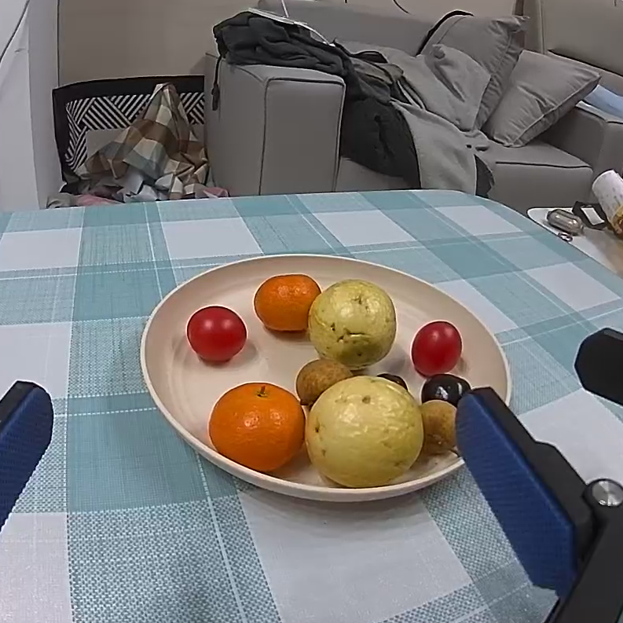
### Which do you think is wider in real life, the red tomato at (215, 330) or the green-yellow fruit at (364, 429)?
The green-yellow fruit.

### Tell me: right or left, which way does the red tomato at (215, 330) have to move to be centred across the width of the photo?
Right.

### Compared with the green-yellow fruit at (364, 429), is the red tomato at (215, 330) farther from the camera or closer to it?
Farther.

